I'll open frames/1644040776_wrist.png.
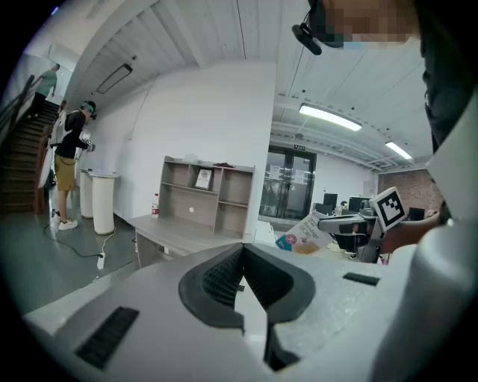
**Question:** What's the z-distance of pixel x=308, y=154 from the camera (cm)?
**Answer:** About 354 cm

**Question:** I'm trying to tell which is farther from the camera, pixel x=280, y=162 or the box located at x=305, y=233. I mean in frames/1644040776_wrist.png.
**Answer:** Pixel x=280, y=162

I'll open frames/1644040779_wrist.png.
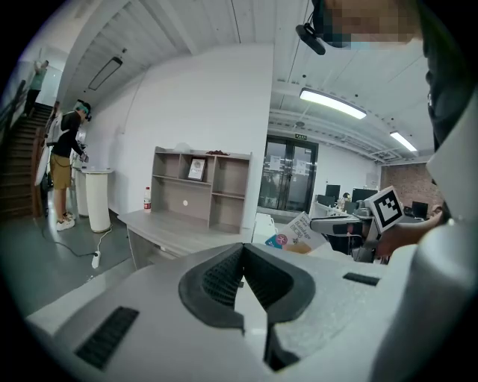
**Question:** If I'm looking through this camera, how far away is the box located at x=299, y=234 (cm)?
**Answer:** About 24 cm

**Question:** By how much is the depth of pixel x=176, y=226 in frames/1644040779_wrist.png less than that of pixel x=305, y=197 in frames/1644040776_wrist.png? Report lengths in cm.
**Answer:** 284 cm

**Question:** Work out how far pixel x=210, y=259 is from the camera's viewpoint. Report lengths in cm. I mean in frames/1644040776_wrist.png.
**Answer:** About 8 cm

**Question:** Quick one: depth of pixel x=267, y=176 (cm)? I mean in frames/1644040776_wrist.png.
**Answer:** About 374 cm

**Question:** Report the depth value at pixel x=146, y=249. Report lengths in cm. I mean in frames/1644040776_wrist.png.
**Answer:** About 79 cm

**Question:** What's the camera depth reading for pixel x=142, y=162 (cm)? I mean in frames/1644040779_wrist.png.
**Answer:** About 103 cm

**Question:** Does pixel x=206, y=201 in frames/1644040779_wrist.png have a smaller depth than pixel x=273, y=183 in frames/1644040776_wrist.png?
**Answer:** Yes

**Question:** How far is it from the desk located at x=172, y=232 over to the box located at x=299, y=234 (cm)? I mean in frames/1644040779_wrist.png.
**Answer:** About 73 cm

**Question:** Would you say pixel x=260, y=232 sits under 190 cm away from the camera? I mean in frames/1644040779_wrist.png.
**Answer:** Yes

